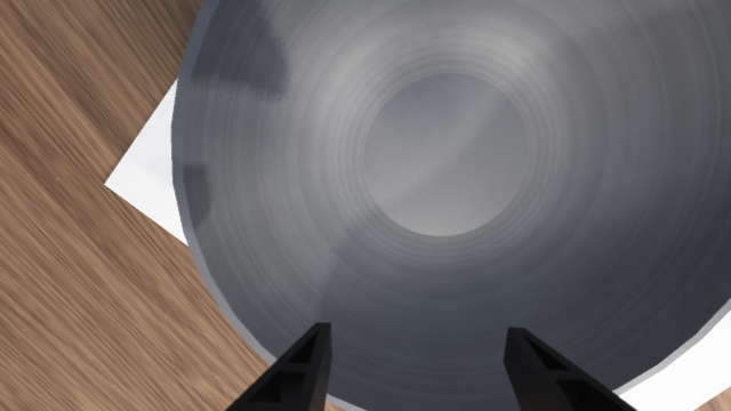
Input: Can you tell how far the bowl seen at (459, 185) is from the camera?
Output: 15.0 centimeters
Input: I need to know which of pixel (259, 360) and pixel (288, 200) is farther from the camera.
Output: pixel (259, 360)
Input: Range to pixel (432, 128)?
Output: 14.3 centimeters
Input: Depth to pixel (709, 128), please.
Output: 11.0 centimeters
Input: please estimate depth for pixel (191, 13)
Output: 13.6 centimeters
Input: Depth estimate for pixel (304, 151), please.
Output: 13.7 centimeters
